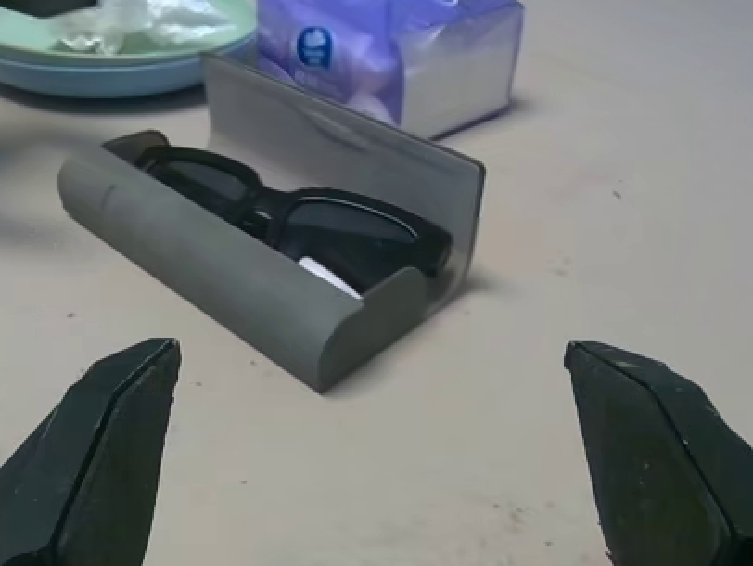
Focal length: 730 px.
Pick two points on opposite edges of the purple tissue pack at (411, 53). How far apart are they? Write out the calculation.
Physical size ~ 14.4 cm
Edge pixels: (259, 23), (512, 74)
Size in the image = sqrt((512 - 259)**2 + (74 - 23)**2) = 258 px
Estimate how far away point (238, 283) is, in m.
0.243
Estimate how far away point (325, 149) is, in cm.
29.6
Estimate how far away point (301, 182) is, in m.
0.312
